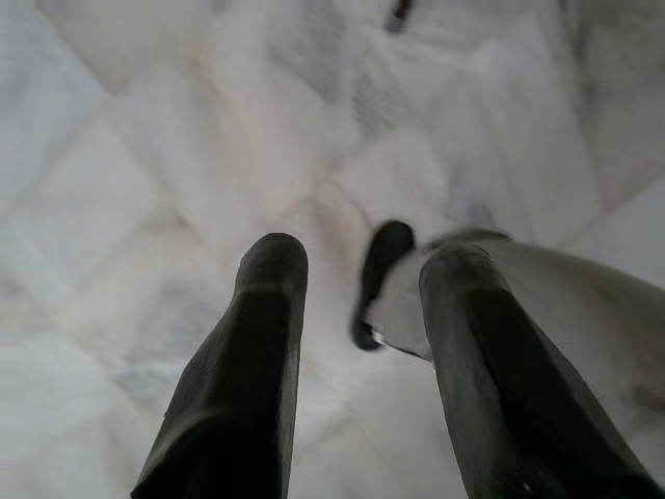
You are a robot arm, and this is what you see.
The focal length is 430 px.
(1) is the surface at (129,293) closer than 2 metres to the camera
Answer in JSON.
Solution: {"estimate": true}
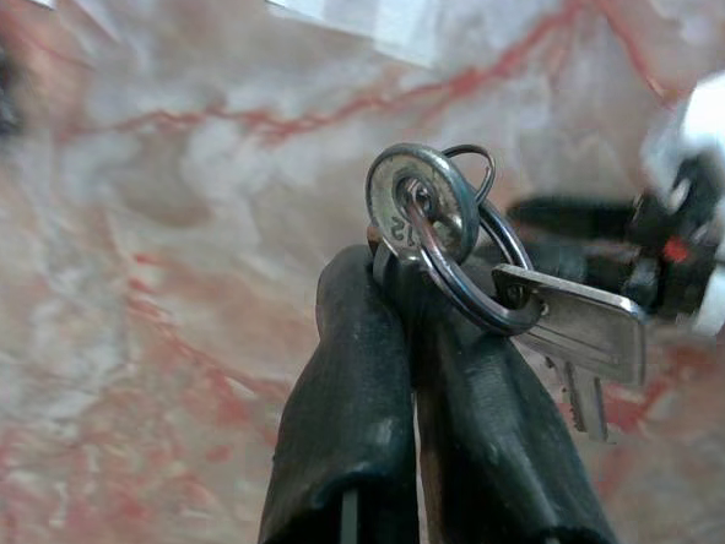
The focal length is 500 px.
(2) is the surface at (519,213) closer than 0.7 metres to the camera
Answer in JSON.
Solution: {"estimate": true}
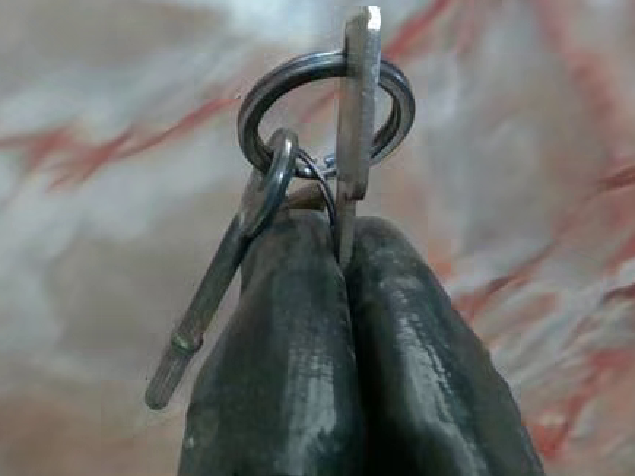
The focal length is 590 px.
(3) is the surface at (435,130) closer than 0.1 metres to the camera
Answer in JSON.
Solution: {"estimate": false}
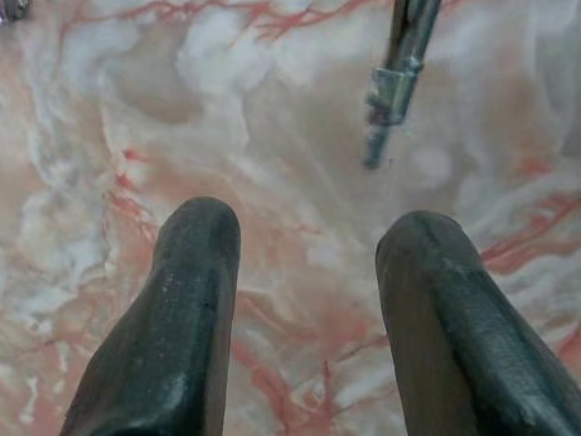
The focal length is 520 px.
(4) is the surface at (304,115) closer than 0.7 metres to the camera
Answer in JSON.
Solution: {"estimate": true}
